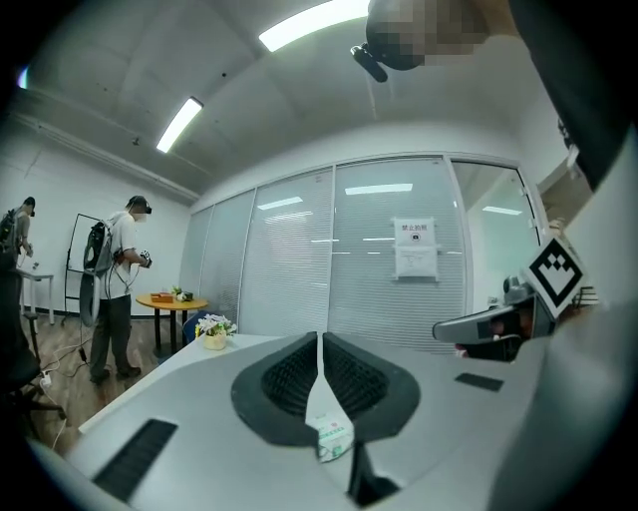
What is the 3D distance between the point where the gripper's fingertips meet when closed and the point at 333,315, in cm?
123.1

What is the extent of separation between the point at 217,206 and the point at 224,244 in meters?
0.943

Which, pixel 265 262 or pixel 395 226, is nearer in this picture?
pixel 395 226

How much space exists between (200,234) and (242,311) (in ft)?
6.519

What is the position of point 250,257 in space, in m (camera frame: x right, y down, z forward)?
(-0.840, 0.015, 1.763)

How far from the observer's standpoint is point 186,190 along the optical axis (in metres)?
2.549

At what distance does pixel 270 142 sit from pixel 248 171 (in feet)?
2.053

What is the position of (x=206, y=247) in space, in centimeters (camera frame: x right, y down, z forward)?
(-199.5, -17.4, 232.3)

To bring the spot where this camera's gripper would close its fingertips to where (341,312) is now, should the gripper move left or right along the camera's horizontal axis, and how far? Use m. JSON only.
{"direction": "right", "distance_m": 0.183}

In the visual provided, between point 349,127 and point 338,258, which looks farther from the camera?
point 349,127

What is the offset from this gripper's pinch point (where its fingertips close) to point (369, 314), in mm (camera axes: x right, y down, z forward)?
(397, 414, 1023)

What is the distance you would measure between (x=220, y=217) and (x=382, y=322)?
2772 mm

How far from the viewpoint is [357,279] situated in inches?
47.98

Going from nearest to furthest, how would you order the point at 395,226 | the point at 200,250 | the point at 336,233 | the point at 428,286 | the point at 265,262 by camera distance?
the point at 428,286 → the point at 395,226 → the point at 336,233 → the point at 265,262 → the point at 200,250

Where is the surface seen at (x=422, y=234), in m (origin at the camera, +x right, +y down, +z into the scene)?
(0.826, -0.182, 1.062)

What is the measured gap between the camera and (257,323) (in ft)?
5.192

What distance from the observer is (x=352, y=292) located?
1.218 m

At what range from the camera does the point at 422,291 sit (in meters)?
1.005

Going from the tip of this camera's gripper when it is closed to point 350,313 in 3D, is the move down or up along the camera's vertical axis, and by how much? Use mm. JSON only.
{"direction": "down", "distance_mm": 423}

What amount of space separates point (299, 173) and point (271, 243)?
0.899 m

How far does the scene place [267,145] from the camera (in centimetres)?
214.4

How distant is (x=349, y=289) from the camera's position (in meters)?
1.231

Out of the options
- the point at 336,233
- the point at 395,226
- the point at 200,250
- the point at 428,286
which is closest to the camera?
the point at 428,286

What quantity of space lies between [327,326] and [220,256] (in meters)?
1.875

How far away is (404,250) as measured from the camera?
1.102m

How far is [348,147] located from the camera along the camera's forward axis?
4.889 feet

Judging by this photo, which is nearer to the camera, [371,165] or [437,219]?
[437,219]
